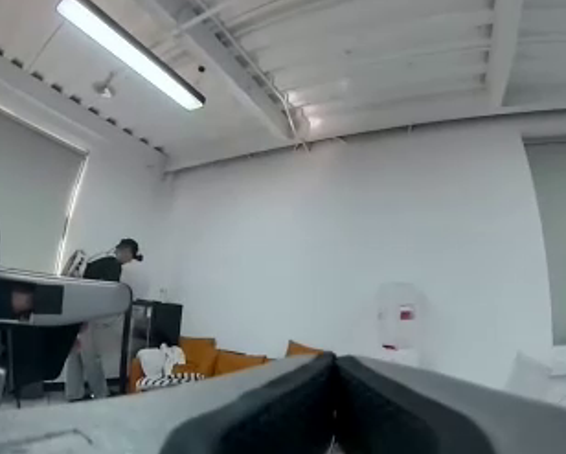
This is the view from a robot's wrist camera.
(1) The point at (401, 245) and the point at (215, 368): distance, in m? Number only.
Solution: 1.96
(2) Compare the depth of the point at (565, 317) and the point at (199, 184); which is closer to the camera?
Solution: point at (565, 317)
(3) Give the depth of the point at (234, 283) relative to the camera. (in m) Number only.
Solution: 2.80
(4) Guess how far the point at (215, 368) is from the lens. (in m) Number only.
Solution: 2.41
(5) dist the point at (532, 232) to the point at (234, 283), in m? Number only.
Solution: 2.69
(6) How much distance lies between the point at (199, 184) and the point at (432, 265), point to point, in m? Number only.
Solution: 2.81
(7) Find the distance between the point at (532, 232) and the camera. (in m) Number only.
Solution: 1.59
